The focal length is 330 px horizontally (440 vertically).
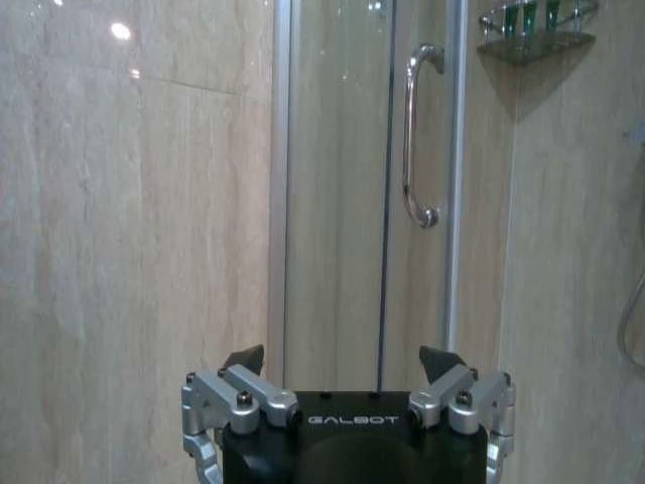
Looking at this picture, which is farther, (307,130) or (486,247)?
(486,247)

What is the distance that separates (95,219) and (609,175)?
123.3 cm

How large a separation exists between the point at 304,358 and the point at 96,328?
0.404 m

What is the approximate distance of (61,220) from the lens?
0.589 meters

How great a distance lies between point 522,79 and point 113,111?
118.7 centimetres

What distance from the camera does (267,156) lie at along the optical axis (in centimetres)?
74.2

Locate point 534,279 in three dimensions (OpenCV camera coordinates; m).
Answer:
(0.672, 0.083, 1.053)

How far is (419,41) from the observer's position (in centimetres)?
39.2

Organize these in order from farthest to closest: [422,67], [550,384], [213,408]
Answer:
[550,384] → [422,67] → [213,408]

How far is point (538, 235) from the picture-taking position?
1046mm

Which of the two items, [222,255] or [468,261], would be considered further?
[468,261]

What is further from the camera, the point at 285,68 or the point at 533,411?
the point at 533,411

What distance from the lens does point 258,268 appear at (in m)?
0.753

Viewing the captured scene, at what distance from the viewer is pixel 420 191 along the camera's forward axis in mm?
383

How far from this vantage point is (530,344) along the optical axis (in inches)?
41.71

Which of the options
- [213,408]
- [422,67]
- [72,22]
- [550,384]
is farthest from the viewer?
[550,384]

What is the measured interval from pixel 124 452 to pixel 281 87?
0.654 m

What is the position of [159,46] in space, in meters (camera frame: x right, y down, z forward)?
(-0.321, -0.288, 0.635)

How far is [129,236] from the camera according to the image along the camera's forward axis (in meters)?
0.636

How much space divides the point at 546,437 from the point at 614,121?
0.712 m

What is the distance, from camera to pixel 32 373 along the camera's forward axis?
589 millimetres

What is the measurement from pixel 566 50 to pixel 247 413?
124.3 cm

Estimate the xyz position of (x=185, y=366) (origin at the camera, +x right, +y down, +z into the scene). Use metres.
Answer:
(-0.298, 0.194, 0.700)
